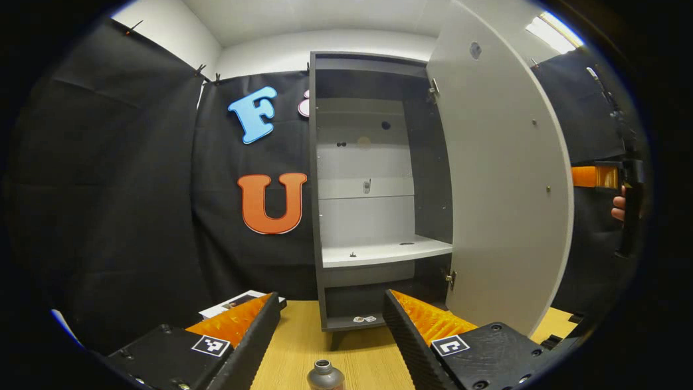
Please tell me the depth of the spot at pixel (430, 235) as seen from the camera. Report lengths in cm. About 63.1 cm.
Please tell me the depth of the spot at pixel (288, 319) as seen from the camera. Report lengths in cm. About 62.3 cm.
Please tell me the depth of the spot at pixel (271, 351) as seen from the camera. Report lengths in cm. About 42.2 cm.
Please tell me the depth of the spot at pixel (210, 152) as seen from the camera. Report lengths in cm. About 84.0 cm.
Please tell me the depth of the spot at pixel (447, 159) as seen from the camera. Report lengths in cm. About 51.8 cm.
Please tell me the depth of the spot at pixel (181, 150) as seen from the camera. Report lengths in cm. About 73.0 cm.
